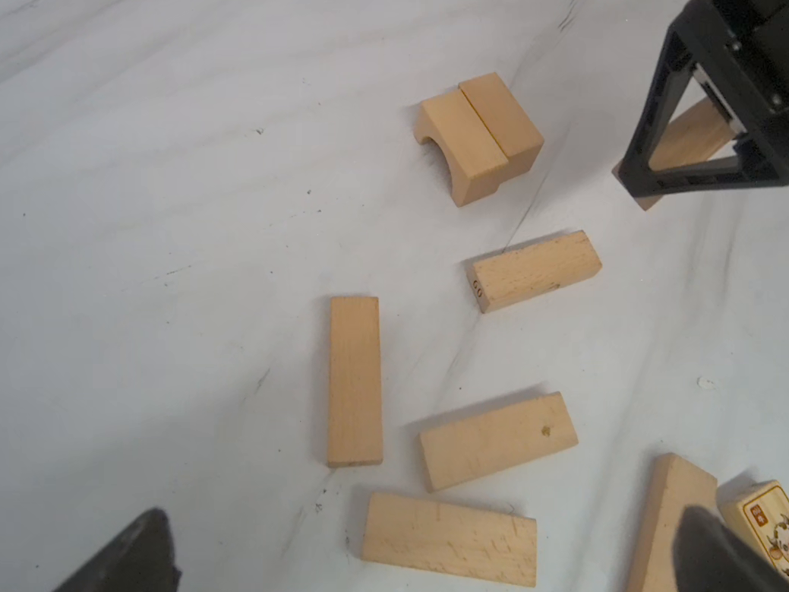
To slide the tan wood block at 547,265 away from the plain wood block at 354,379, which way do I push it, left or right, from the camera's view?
right

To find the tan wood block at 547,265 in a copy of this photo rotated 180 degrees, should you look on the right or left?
left

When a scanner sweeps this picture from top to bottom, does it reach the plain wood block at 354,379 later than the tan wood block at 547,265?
yes

